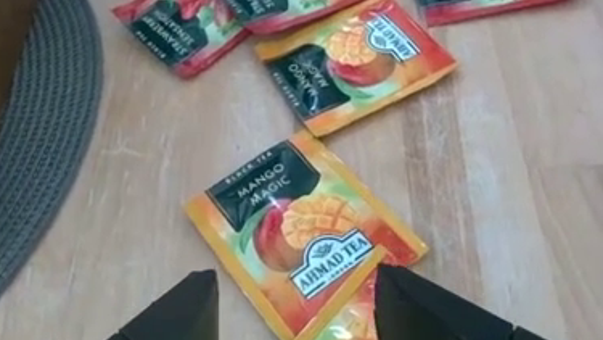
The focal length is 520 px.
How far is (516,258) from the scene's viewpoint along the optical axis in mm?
198

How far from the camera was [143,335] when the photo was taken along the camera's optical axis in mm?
71

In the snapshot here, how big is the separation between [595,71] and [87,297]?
0.237 m

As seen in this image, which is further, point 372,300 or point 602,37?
point 602,37

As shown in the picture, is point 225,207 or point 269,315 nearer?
point 269,315

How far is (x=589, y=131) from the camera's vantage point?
226 mm

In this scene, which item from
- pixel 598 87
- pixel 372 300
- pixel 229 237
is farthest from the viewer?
pixel 598 87

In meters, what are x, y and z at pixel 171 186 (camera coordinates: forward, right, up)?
(0.226, -0.058, -0.007)

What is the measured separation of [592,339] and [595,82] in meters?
0.114

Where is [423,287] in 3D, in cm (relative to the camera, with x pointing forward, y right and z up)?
(9.4, 2.1, -2.1)

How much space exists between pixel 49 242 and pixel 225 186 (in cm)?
8.1

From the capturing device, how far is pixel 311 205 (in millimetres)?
212

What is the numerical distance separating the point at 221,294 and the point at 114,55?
0.151 meters

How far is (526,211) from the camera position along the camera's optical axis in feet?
0.683

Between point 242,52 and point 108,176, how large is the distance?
9.3 cm

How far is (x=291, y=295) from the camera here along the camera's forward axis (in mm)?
192

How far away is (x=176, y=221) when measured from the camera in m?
0.216

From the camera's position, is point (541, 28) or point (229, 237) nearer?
point (229, 237)

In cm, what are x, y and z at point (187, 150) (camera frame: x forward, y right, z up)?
(23.6, -5.3, 0.9)

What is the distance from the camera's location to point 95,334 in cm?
19.1

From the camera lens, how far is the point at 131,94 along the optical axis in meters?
0.257

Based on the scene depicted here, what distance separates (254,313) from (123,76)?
147 millimetres

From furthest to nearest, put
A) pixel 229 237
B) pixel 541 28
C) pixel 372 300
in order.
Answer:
pixel 541 28 > pixel 229 237 > pixel 372 300
